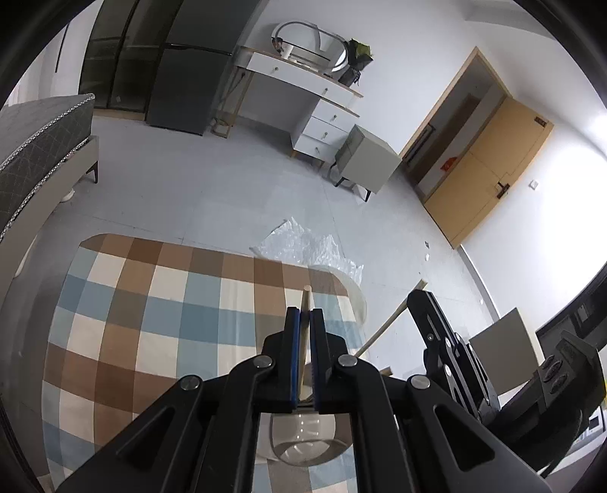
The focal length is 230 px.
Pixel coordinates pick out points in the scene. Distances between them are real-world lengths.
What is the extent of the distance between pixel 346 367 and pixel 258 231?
3.353ft

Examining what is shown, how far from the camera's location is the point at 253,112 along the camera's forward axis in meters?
1.796

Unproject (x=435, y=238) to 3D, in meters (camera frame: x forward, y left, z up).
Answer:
(2.213, -1.414, 0.220)

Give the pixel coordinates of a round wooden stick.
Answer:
[306,300]

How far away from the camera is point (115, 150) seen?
929 millimetres

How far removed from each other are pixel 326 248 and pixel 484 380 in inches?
38.34

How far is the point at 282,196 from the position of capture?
1341 millimetres

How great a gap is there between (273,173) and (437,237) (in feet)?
6.198

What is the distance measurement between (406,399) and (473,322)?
6.723ft

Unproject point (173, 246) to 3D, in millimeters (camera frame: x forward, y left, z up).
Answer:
(397, 245, 23)

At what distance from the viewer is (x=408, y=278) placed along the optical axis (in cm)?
140.0

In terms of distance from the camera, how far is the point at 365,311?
76.1 cm

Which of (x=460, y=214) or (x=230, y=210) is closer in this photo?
(x=230, y=210)

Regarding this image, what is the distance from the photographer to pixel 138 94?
3.536ft

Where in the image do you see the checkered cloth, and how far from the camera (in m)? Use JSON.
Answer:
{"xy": [151, 303], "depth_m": 0.314}

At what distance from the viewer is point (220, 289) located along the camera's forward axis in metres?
0.393

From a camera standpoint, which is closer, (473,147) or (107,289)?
(107,289)

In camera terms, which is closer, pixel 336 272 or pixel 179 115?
pixel 336 272

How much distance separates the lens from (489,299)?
6.169 feet
